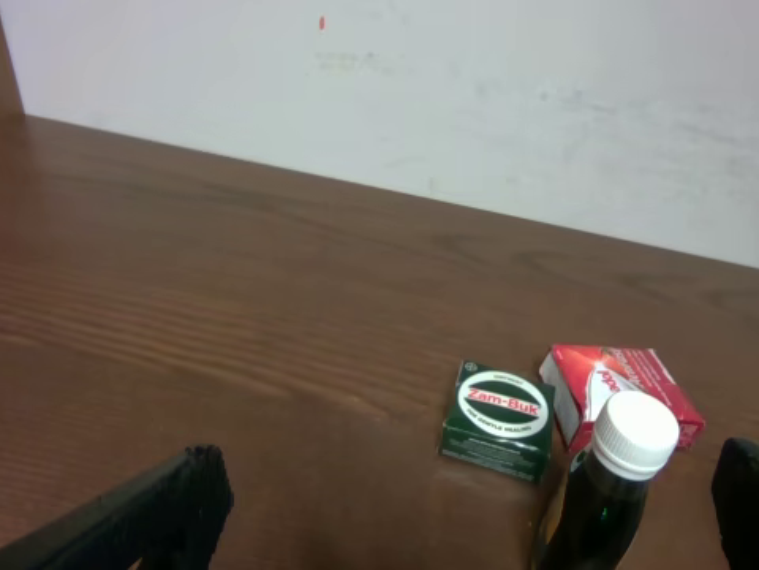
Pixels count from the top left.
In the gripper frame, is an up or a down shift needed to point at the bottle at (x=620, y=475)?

Down.

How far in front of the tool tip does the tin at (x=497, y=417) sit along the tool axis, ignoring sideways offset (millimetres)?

~164 mm.

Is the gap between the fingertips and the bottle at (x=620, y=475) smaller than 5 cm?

No.

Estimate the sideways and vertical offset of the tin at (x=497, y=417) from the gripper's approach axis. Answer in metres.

0.023 m to the right, 0.127 m down.

